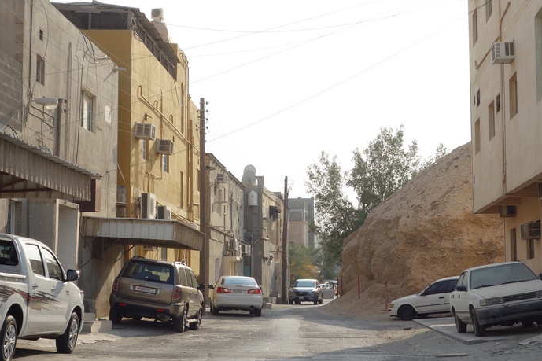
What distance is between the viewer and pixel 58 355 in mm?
14782

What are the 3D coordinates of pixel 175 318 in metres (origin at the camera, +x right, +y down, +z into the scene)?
(-2.57, 3.74, 22.89)

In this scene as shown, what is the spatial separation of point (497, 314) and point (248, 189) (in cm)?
5632

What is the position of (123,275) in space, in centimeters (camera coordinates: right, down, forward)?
(-401, 260, 2312)

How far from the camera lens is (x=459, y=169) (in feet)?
147

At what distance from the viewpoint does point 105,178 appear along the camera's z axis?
2887cm

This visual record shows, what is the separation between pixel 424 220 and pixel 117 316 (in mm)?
21820

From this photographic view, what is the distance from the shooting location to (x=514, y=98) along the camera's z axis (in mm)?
23947

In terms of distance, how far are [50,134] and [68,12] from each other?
11.7 m

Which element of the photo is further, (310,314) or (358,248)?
(358,248)

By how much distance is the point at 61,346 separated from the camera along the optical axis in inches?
597

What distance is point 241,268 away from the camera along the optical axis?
69475mm

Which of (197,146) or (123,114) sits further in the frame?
(197,146)

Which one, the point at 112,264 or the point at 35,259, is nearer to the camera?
the point at 35,259

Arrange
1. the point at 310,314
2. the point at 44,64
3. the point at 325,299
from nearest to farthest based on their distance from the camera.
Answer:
the point at 44,64 < the point at 310,314 < the point at 325,299

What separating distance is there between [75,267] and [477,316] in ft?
38.9

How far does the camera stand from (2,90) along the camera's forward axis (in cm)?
1969

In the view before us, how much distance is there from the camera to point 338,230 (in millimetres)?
63260

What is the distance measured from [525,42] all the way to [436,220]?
20.5 metres

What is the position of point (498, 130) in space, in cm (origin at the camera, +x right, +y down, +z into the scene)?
(691, -151, 2553)

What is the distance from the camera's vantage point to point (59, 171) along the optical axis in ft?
53.0

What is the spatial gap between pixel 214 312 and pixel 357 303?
985cm

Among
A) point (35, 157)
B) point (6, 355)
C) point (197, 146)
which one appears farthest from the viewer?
point (197, 146)
